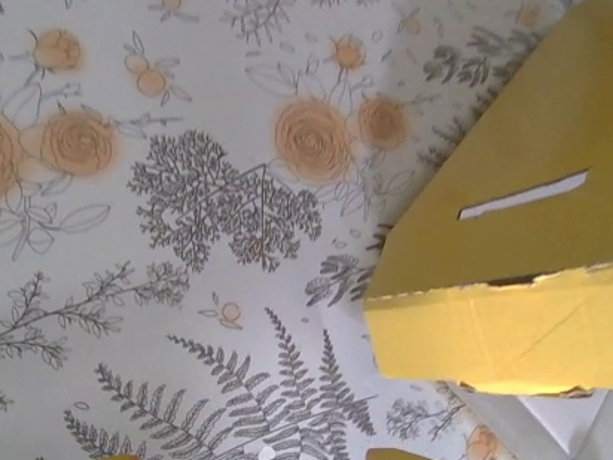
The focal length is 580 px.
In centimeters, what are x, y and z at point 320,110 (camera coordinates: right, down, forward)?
(0.6, -5.6, 28.1)

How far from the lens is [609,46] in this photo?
10.16 inches

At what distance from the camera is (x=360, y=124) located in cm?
28.9

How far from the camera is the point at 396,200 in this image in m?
0.29

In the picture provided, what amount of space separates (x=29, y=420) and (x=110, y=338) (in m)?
0.04

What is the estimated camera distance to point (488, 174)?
0.24m

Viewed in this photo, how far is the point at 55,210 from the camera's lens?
212 millimetres

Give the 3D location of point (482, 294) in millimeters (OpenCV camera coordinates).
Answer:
(55, 20, 188)

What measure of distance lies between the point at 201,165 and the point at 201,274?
0.154 ft

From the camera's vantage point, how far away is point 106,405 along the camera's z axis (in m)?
0.20

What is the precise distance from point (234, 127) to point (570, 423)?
0.732ft

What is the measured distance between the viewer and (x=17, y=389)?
0.19 metres

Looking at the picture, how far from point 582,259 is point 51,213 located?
176mm

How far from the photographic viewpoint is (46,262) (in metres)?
0.20

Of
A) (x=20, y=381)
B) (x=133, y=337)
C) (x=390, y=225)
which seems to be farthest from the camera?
(x=390, y=225)

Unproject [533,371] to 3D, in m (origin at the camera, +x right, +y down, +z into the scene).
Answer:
(0.069, 0.043, 0.183)

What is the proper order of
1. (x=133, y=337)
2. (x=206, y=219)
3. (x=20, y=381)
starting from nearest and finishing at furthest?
(x=20, y=381) → (x=133, y=337) → (x=206, y=219)

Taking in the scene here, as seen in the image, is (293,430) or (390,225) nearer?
(293,430)

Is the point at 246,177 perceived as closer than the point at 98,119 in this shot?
No

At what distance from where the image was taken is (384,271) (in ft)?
0.81

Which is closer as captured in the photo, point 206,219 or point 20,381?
point 20,381

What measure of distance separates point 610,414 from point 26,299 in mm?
295

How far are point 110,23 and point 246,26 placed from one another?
63 mm
